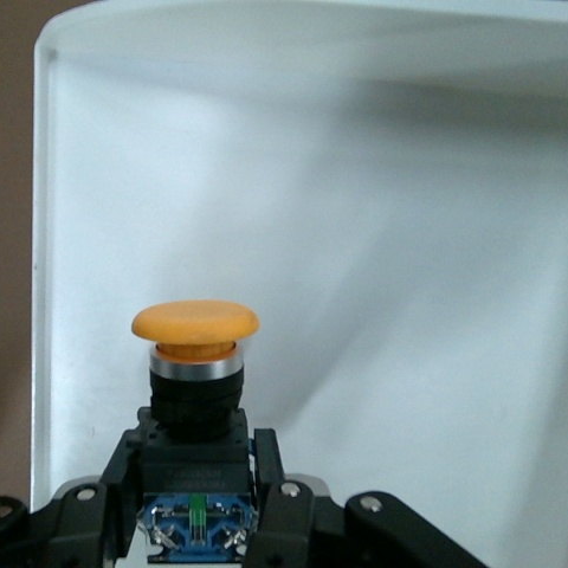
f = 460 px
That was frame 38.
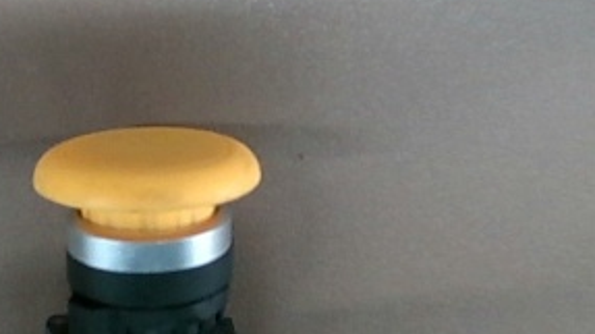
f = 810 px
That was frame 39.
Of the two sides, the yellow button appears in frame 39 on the left.
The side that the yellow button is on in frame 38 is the left.
